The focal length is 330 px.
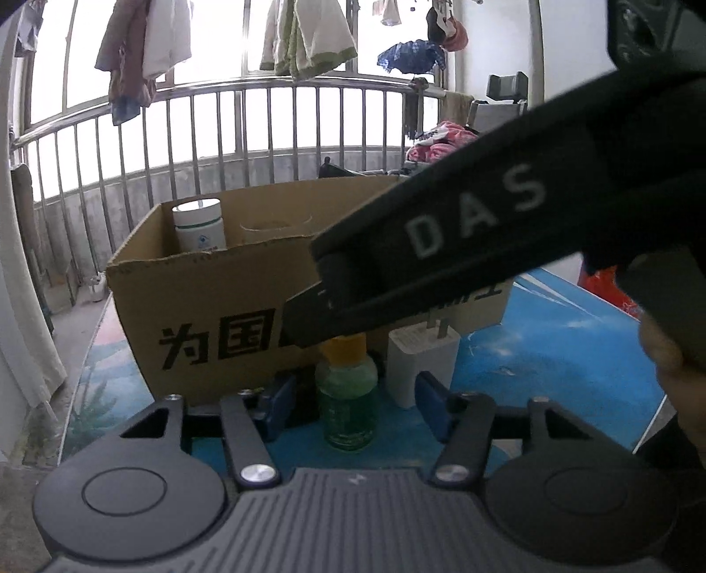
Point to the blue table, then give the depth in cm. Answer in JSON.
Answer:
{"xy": [552, 353], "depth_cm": 26.5}

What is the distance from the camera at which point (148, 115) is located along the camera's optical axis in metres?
1.39

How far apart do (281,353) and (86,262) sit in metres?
2.17

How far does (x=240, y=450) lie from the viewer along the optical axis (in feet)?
0.23

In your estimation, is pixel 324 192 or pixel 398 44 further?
pixel 398 44

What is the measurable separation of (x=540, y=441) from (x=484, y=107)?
2124mm

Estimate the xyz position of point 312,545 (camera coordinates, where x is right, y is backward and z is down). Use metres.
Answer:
(-0.007, -0.042, 0.040)

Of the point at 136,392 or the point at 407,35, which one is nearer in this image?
the point at 136,392

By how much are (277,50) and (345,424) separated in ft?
5.92

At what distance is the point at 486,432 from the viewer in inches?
2.97

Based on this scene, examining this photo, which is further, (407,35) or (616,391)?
(407,35)

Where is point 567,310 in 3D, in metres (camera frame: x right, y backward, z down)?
(0.251, -0.334, 0.012)

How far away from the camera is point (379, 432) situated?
19.9cm

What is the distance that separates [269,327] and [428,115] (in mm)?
2333

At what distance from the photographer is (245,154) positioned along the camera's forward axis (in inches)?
67.79

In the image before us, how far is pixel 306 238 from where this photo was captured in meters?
0.18

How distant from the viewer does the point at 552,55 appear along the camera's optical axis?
871 millimetres

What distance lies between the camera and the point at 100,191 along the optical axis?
145.7 cm
